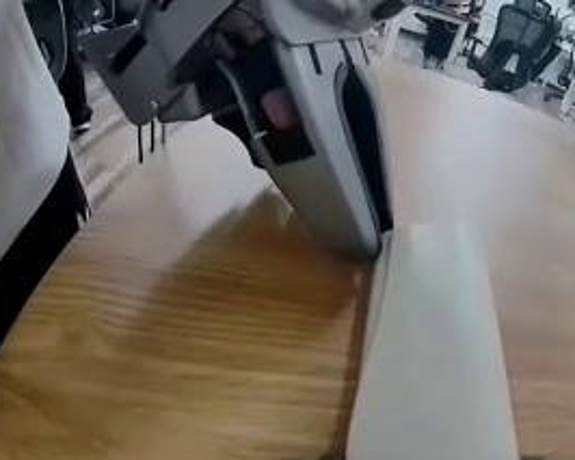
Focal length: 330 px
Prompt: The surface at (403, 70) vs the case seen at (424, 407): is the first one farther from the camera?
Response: Yes

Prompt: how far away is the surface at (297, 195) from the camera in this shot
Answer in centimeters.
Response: 15 centimeters.

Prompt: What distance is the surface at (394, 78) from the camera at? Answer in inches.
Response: 18 inches or so.

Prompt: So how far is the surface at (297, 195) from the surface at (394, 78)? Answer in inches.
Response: Roughly 15 inches in a straight line.

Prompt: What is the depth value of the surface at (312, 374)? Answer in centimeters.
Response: I'd say 13 centimeters.

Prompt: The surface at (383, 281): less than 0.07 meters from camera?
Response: No

